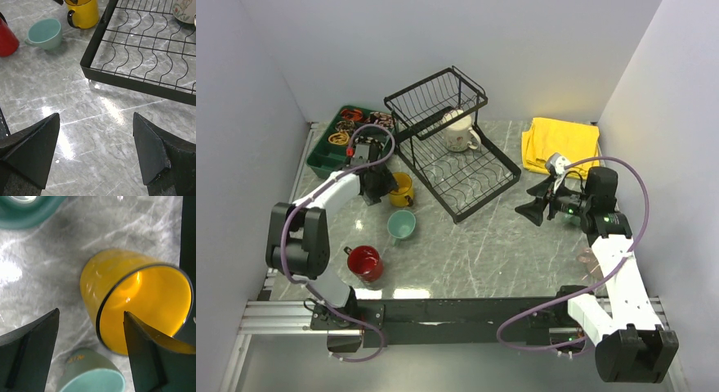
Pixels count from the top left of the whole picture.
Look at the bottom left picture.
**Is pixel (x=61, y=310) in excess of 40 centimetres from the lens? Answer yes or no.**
no

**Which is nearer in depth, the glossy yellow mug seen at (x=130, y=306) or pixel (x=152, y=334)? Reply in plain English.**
In the comparison between the glossy yellow mug seen at (x=130, y=306) and pixel (x=152, y=334), the closer to the camera is pixel (x=152, y=334).

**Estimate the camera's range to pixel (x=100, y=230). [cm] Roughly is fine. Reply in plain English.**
The camera sees pixel (x=100, y=230) at a depth of 17 centimetres.

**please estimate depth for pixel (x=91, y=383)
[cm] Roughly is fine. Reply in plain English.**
Relative to the camera, pixel (x=91, y=383) sits at a depth of 19 centimetres.

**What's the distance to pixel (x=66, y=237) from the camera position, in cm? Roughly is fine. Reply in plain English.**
The camera sees pixel (x=66, y=237) at a depth of 17 centimetres.

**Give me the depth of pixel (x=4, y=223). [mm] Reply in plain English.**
Measured from the camera, pixel (x=4, y=223) is 77 millimetres away.

